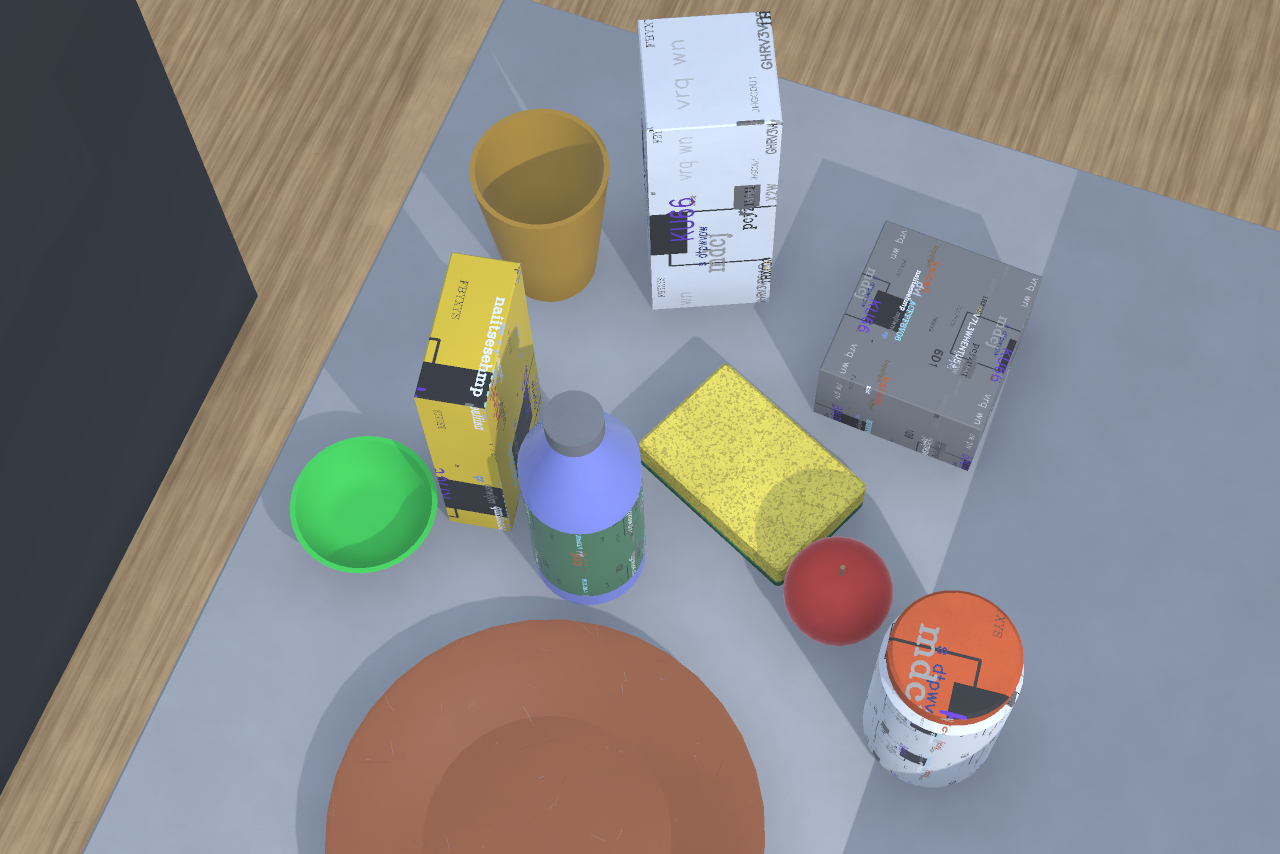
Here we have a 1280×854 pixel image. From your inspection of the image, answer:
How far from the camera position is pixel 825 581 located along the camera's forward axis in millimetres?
1091

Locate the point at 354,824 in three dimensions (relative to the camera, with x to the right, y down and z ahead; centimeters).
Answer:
(-15.1, 21.0, 108.0)

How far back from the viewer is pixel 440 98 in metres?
2.055

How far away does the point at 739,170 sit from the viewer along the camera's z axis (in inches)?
42.58

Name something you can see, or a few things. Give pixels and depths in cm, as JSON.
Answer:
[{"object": "box", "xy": [925, 344], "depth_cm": 114.3}]

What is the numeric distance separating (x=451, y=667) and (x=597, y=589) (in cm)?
9.0

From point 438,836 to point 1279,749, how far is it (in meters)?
0.455

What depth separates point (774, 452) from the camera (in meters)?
1.151

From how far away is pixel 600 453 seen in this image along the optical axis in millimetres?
1009

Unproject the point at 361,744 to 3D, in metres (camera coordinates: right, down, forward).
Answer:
(-0.149, 0.170, 1.094)

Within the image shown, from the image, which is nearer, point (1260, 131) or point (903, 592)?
point (903, 592)

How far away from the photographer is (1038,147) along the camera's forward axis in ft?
6.616

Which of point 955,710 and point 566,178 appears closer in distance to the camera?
point 955,710

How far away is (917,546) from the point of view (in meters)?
1.156

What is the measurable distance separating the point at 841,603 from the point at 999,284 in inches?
8.31

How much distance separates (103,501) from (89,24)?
1.543 feet

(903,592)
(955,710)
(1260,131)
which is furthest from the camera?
(1260,131)

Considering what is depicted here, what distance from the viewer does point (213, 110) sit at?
2055 millimetres
